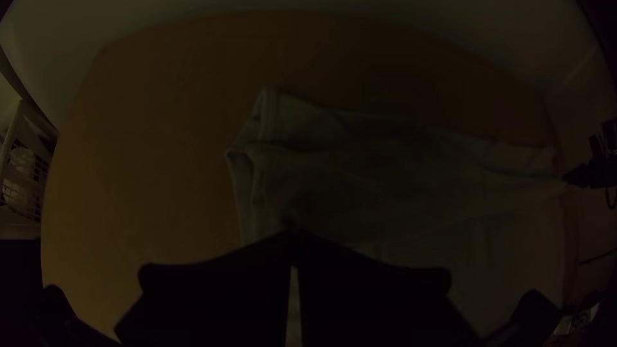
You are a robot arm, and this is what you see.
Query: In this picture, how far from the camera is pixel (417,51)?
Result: around 26.0 centimeters
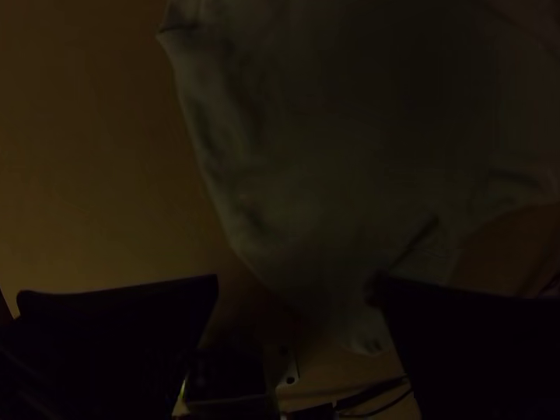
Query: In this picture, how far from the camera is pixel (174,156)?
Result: around 17.2 centimeters
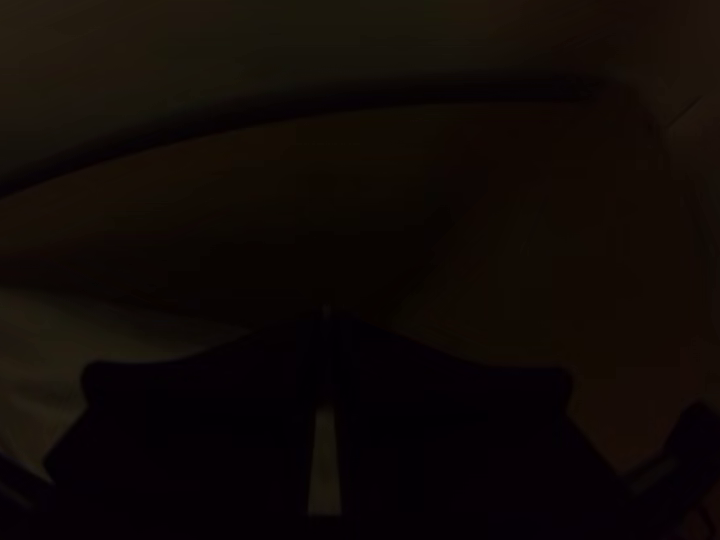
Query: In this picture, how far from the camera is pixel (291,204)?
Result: around 17.1 centimeters
